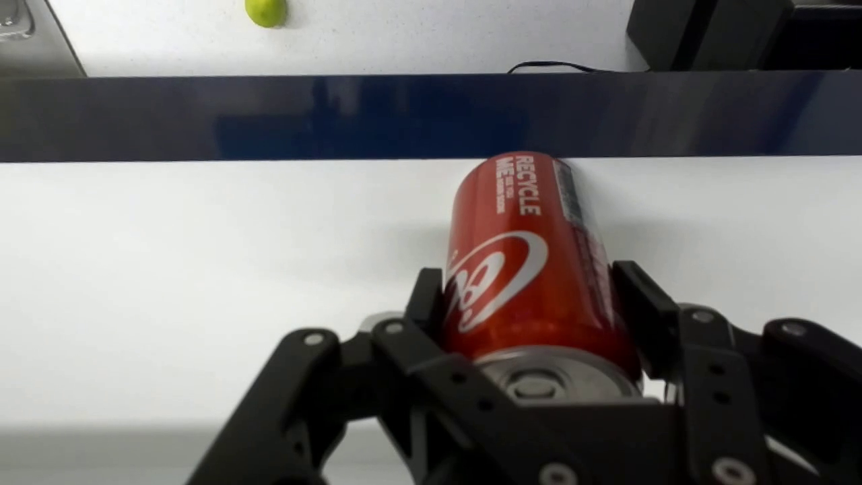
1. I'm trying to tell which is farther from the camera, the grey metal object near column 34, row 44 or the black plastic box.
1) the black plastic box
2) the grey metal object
2)
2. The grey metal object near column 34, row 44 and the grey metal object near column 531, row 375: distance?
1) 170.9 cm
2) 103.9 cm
2)
